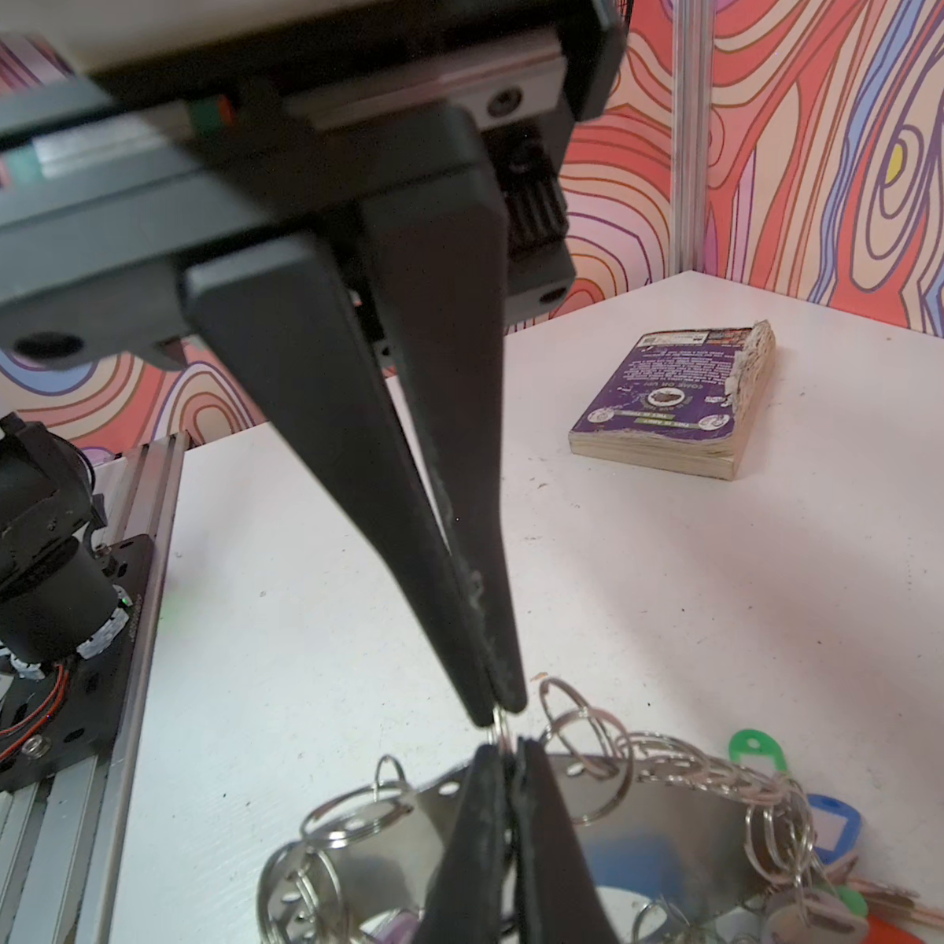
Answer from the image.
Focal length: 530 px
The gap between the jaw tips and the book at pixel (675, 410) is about 37.3 cm.
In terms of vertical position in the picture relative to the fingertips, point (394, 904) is further down.
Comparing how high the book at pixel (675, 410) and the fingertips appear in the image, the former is higher.
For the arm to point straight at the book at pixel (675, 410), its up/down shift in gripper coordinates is 6.4 cm down.
